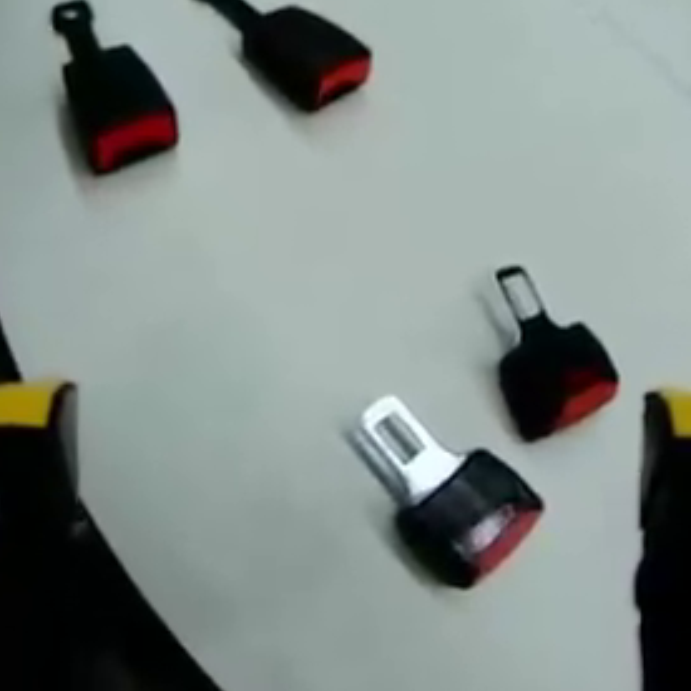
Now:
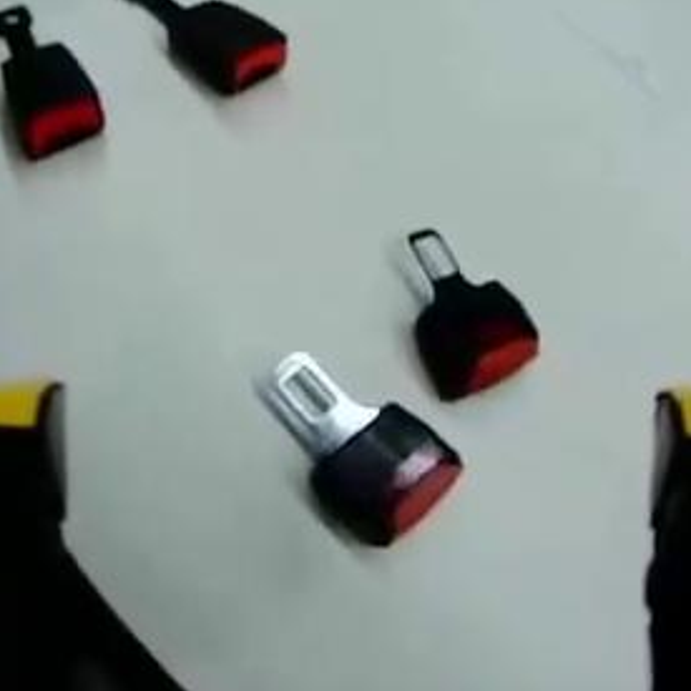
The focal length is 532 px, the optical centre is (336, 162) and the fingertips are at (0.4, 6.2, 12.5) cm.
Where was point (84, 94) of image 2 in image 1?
[157, 105]
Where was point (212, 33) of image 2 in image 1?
[292, 43]
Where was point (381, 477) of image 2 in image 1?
[468, 521]
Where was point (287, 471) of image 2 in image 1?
[372, 514]
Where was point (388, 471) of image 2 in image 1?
[475, 516]
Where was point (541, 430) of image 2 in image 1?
[612, 469]
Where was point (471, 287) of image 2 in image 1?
[556, 329]
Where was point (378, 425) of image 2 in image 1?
[466, 472]
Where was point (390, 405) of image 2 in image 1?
[479, 451]
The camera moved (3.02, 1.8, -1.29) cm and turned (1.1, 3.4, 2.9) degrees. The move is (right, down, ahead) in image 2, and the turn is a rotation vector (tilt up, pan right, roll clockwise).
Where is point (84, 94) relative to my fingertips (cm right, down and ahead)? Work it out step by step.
Same point in image 1: (157, 105)
Lens distortion: too large to triangulate
Estimated depth ≈ 25.8 cm
Right of the camera ≈ -13.4 cm
Down from the camera ≈ -3.6 cm
From the fingertips = (right, down, depth) − fingertips = (-13.4, -3.6, 25.8) − (0.4, 6.2, 12.5) = (-13.8, -9.8, 13.3) cm
Would the fingertips close on that exact spot? no
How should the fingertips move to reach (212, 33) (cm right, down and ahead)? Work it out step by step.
Same point in image 1: (292, 43)
Lens distortion: too large to triangulate
Estimated depth ≈ 31.7 cm
Right of the camera ≈ -7.7 cm
Down from the camera ≈ -8.0 cm
From the fingertips = (right, down, depth) − fingertips = (-7.7, -8.0, 31.7) − (0.4, 6.2, 12.5) = (-8.1, -14.2, 19.2) cm
Would the fingertips close on that exact spot? no
